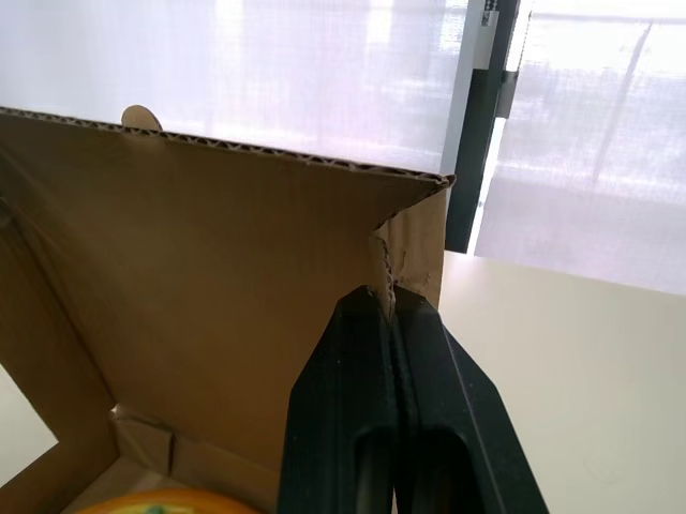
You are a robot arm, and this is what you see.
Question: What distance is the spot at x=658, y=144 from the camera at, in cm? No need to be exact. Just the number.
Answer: 61

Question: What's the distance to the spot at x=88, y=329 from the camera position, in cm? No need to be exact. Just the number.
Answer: 21

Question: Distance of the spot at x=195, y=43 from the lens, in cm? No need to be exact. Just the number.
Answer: 75

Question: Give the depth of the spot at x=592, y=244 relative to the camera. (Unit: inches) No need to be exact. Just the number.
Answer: 28

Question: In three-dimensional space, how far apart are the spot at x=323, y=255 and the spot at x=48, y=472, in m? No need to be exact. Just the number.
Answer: 0.23

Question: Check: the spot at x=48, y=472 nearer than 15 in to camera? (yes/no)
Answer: Yes

